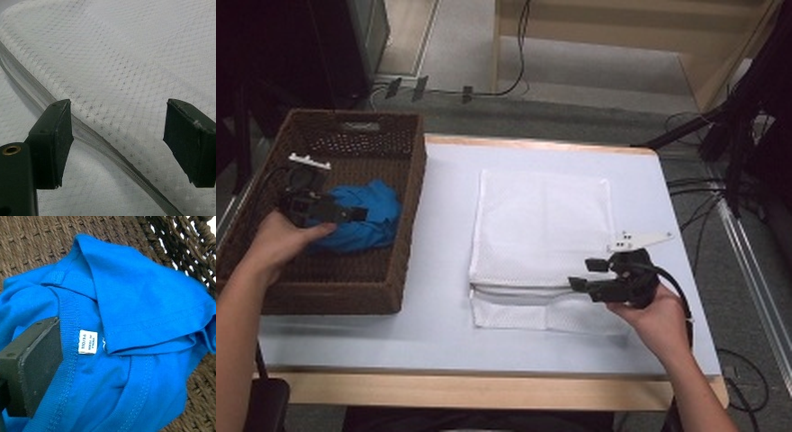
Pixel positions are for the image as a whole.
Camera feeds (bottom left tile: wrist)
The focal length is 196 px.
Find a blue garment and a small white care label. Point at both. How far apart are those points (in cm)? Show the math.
Blue garment: pixel (146, 306), depth ≈ 14.6 cm
Small white care label: pixel (87, 341), depth ≈ 12.9 cm
Gap in the image plane ≈ 4.8 cm
Depth gap = 14.6 - 12.9 = 1.7 cm
Total distance = √(gap in the image plane² + depth gap²) = √(4.8² + 1.7²) = 5.1 cm
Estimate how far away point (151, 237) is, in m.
0.210
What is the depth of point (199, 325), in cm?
13.9
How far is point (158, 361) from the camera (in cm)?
13.3
